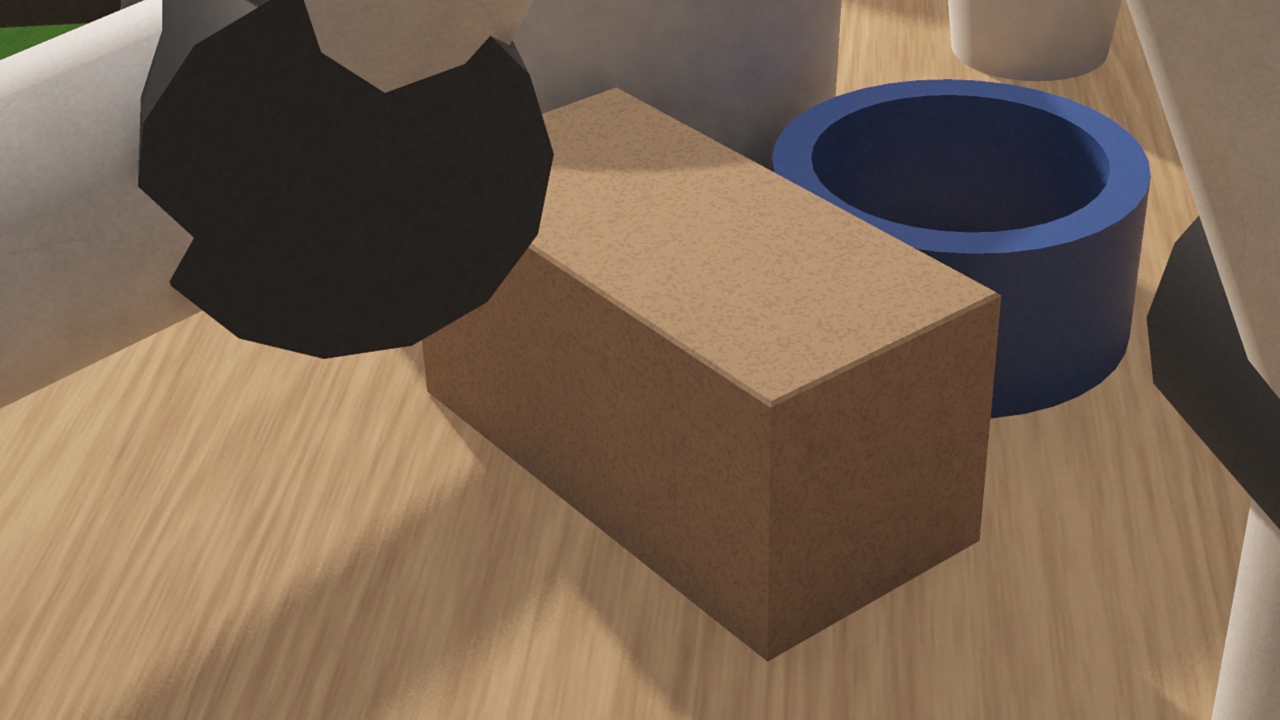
How far into the scene is the box near (731, 376), counting from the camera in centimetres? Answer in a sentence.
The box near (731, 376) appears at a camera distance of 39.1 centimeters.

Give me the depth of point (208, 320). Measure in centimetres. Answer in a sentence.
Point (208, 320) appears at a camera distance of 54.2 centimeters.

Check whether point (953, 301) lies at a greater depth than point (1241, 242). Reply YES or NO.
YES

Is point (108, 174) more than 10 centimeters from where the picture was taken? Reply YES or NO.
YES

what depth is point (960, 247) at
Measure in centimetres. Answer in a sentence.
The distance between the lens and point (960, 247) is 46.9 centimeters.

